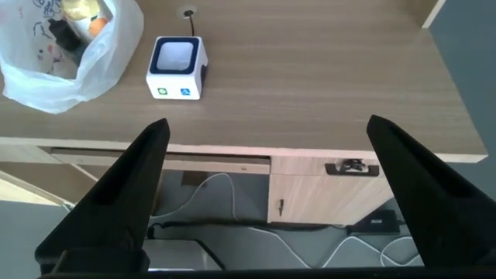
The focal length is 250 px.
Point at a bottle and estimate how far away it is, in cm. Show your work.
Pixel: (67, 41)
Endpoints: (59, 46), (75, 33)
Span in pixels = sqrt((75 - 59)^2 + (46 - 33)^2) = 21 px
Actual span ≈ 3.6 cm
Distance = focal length * actual span / span in pixels = 250 * 3.6 / 21 = 42.9 cm
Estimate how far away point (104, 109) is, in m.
0.498
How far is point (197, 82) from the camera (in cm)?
48.1
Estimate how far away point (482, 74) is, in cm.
149.2
